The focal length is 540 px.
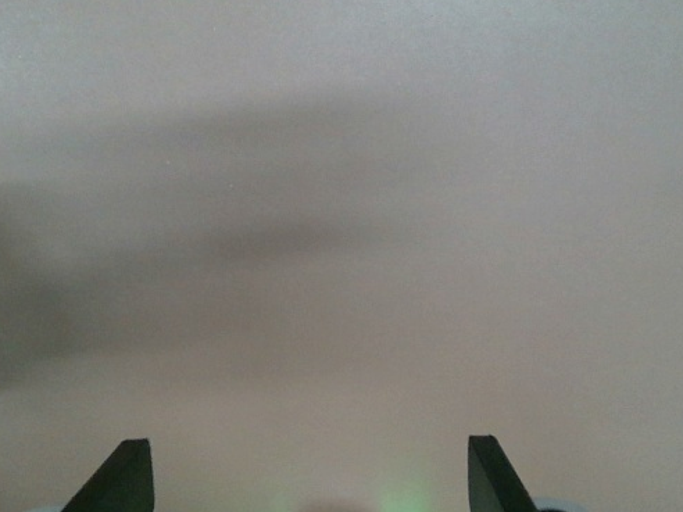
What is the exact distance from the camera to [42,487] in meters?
0.70

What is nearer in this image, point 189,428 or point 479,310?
point 479,310

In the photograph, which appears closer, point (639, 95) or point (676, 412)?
point (639, 95)

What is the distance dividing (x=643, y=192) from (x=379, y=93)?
280mm

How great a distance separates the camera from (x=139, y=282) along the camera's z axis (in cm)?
58.3

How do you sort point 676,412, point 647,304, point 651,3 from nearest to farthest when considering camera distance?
point 651,3 < point 647,304 < point 676,412

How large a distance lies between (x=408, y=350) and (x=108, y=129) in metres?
0.39

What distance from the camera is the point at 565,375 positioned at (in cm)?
61.0

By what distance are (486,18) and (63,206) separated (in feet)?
1.49

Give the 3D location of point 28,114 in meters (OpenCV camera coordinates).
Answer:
(-0.304, -0.138, 0.518)

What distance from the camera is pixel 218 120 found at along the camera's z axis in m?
0.52

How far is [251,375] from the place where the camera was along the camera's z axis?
62.3 cm

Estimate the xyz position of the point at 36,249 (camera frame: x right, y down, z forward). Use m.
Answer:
(-0.325, -0.007, 0.572)

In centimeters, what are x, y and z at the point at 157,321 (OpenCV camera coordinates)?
(-20.5, 7.3, 60.0)

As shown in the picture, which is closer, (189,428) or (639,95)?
(639,95)

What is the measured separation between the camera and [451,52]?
484 millimetres

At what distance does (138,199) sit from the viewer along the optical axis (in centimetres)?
54.7

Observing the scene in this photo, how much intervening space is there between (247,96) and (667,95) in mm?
391

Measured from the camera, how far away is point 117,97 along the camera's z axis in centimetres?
51.0

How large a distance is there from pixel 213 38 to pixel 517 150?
0.998 ft

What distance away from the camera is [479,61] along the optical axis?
486 millimetres

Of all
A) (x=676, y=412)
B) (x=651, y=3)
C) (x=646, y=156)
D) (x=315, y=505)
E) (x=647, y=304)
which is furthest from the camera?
(x=315, y=505)

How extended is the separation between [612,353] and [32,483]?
0.74m
